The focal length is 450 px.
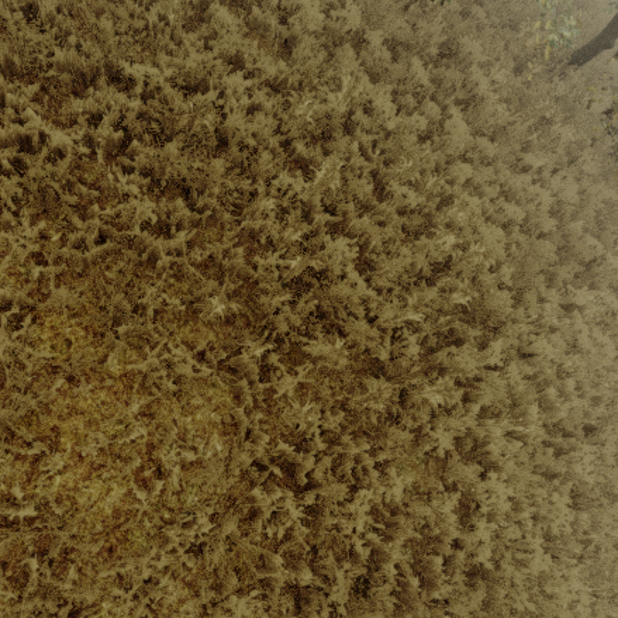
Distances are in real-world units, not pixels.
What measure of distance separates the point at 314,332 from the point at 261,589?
8.72 ft

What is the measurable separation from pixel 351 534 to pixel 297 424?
4.20ft

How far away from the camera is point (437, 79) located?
26.5ft

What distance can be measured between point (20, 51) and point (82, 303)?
2.77 metres

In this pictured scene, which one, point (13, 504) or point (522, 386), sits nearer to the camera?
point (13, 504)

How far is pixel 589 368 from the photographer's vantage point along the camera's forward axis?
7299mm

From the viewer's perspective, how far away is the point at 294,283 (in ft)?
18.3

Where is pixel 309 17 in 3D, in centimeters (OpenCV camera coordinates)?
(2, -433, 659)

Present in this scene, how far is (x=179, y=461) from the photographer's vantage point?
4.49 meters

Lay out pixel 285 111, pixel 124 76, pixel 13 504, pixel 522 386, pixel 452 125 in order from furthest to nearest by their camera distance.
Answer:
pixel 452 125, pixel 522 386, pixel 285 111, pixel 124 76, pixel 13 504

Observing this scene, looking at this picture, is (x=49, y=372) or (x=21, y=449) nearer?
(x=21, y=449)

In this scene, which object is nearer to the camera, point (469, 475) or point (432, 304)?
point (469, 475)

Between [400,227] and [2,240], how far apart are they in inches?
190

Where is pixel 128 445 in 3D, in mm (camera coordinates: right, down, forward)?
(-1744, 1326, 4505)

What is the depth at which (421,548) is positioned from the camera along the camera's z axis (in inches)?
217

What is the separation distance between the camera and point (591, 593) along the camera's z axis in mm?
6236

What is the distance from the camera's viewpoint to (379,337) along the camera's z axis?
6050 millimetres

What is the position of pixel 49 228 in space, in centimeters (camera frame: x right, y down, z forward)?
(-266, -84, 475)

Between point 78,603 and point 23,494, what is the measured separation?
3.59 feet

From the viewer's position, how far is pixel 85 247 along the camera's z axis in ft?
15.9

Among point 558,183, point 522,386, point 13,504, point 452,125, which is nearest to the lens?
point 13,504

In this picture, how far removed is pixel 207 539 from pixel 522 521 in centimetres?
437

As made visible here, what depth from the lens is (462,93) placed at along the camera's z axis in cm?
812
